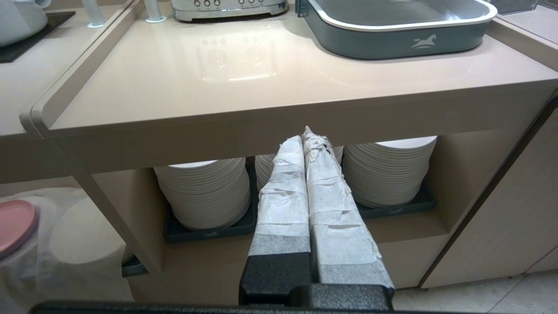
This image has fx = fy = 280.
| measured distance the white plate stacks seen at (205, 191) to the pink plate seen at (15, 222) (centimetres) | 54.3 |
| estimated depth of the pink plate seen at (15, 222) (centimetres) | 73.6 |
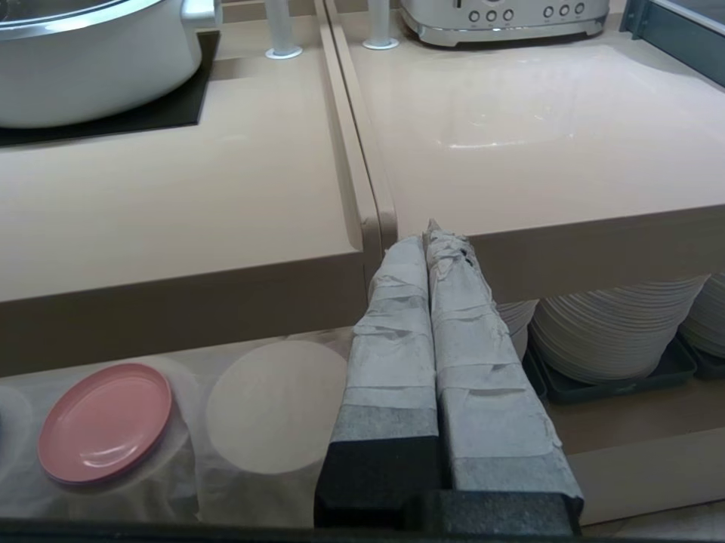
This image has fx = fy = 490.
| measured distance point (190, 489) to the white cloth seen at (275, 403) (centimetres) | 16.3 |
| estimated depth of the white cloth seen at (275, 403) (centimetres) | 75.4 |
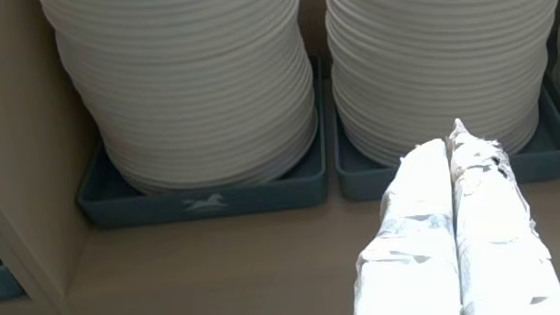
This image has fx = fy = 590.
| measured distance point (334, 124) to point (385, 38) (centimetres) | 14.8 |
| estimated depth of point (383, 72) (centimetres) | 55.4 |
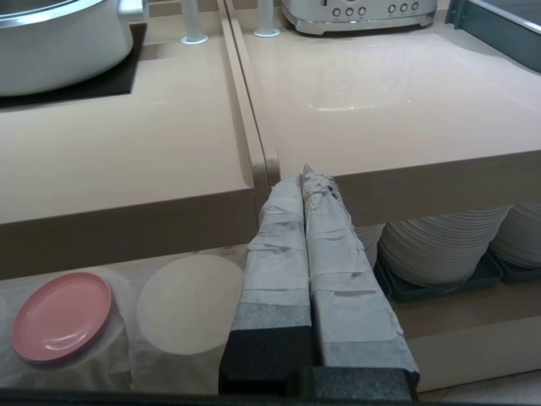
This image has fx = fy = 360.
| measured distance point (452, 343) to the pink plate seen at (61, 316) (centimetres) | 83.1 |
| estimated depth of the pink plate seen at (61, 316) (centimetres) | 71.8 |
